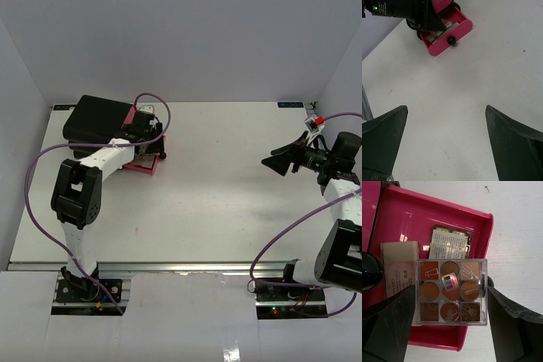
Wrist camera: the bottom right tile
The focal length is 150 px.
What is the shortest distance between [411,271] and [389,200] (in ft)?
0.29

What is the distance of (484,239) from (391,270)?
0.12m

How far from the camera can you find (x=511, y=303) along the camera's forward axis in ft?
0.31

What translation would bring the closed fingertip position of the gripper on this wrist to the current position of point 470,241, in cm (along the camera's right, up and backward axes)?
(2.4, 5.8, -4.6)

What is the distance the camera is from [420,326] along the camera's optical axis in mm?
206

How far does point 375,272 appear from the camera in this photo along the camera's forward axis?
0.11m

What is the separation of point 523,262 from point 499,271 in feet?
0.13

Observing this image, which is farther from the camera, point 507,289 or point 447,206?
point 507,289

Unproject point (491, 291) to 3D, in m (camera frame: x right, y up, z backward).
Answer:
(0.033, -0.017, -0.125)

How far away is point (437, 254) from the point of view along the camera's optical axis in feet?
0.63

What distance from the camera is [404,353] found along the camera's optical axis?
11.5 centimetres

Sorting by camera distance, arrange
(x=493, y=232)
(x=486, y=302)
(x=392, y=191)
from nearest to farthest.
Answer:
1. (x=486, y=302)
2. (x=392, y=191)
3. (x=493, y=232)

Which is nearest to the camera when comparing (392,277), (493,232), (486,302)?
(486,302)

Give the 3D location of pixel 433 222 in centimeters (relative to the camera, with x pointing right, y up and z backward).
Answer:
(-2.5, 6.4, -19.4)

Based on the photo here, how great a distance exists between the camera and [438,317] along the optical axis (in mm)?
133

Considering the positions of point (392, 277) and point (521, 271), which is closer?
point (392, 277)

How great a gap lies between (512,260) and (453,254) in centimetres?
8.9

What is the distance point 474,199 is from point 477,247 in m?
0.07

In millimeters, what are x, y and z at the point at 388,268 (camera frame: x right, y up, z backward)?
(-78, 4, -183)

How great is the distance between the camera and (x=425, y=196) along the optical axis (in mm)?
166

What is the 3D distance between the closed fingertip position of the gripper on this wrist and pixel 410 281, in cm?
6.1

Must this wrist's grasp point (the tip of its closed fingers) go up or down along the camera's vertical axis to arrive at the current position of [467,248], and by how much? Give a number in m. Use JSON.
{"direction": "up", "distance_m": 0.049}

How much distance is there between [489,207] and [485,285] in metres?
0.13

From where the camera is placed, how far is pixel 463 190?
0.20 m

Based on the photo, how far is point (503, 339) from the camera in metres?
0.09

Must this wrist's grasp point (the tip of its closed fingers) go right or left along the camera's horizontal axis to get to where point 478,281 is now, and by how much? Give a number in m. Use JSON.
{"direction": "right", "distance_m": 0.025}
